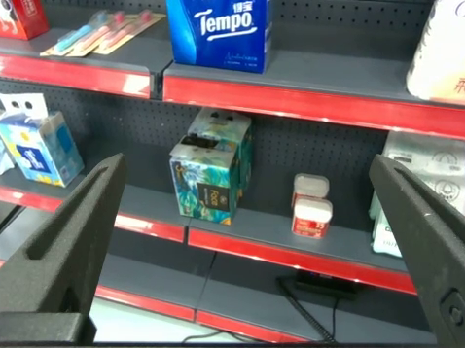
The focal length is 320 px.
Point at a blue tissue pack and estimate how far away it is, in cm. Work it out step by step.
Position in the image: (221, 26)
Edges: (171, 35), (270, 35)
Apparent size = 270 - 171 = 99 px
Physical size ≈ 15.6 cm
Depth = focal length * physical size / apparent size = 320 * 15.6 / 99 = 50.4 cm
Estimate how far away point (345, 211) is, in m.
0.804
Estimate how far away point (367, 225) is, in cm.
77.0
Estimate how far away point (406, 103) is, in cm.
43.8
